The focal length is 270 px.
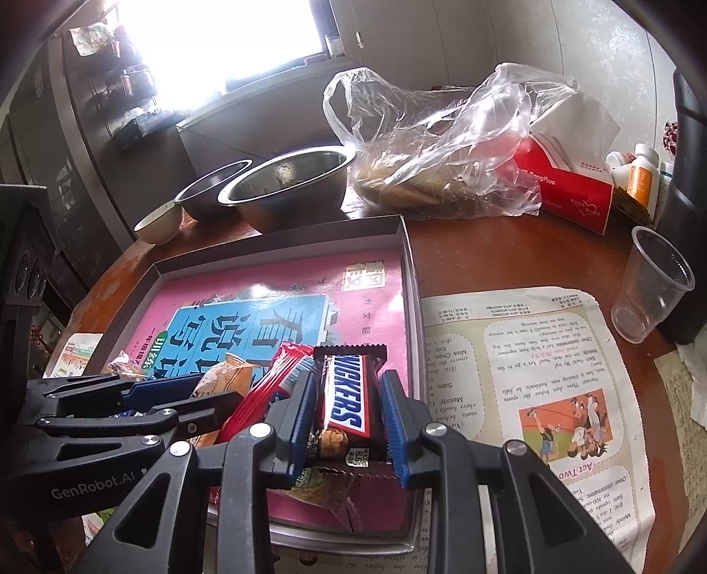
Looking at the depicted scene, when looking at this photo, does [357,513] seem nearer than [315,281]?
Yes

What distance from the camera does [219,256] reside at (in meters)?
0.260

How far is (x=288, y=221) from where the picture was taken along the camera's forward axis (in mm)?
272

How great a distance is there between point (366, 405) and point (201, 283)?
0.242m

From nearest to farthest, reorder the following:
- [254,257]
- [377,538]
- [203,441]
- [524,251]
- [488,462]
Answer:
[488,462], [377,538], [203,441], [524,251], [254,257]

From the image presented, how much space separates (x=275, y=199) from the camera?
0.240 metres

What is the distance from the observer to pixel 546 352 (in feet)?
0.466

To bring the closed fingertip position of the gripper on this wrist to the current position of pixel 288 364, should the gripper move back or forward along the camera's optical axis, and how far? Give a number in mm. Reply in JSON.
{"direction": "forward", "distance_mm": 20}

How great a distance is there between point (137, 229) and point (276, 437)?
54.3cm

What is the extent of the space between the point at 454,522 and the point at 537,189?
29.3 cm

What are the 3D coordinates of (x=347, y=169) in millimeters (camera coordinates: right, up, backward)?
(-4, 155, -274)

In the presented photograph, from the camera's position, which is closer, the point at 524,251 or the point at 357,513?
the point at 357,513

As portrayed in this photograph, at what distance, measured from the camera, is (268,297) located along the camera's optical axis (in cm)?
22.2

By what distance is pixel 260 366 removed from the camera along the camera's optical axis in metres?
0.175

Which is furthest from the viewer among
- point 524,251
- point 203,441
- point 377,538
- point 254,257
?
point 254,257

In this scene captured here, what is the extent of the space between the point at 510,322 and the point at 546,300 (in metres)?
0.042

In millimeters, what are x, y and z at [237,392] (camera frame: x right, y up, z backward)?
(-65, -48, -142)

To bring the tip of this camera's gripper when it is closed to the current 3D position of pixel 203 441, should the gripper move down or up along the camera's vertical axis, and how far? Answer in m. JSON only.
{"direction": "down", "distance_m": 0.035}

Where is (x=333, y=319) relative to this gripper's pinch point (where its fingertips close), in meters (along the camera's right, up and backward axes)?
(-0.013, 0.029, -0.063)

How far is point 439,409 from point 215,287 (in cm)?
23.2

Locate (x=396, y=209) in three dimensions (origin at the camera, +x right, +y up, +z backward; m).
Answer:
(0.049, 0.108, -0.277)

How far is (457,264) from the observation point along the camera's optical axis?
0.219m

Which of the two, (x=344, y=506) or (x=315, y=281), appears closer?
(x=344, y=506)

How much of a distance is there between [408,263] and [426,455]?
5.30 inches

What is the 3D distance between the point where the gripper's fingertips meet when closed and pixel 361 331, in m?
0.054

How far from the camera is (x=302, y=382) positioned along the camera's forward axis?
107mm

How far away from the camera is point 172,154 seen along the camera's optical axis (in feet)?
2.931
